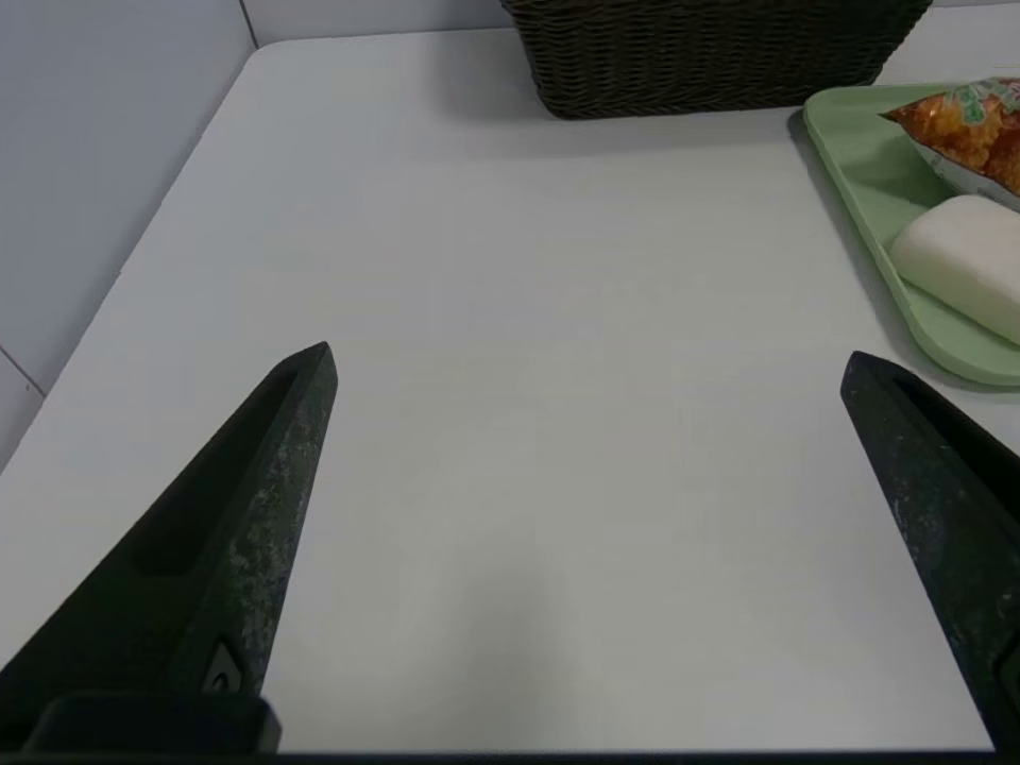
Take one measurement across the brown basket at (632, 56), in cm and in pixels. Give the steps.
Real size ~ 23.4 cm
Edge pixels: (529, 59), (885, 59)
Size in pixels = 885 - 529 = 356 px
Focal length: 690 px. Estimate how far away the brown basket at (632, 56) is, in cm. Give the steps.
Depth = focal length * real size / size in pixels = 690 * 23.4 / 356 = 45.4 cm
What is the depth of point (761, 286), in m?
0.357
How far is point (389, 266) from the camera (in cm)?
38.5
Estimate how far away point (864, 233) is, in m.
0.368
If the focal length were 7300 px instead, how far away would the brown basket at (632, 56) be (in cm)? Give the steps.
Depth = focal length * real size / size in pixels = 7300 * 23.4 / 356 = 479.8 cm
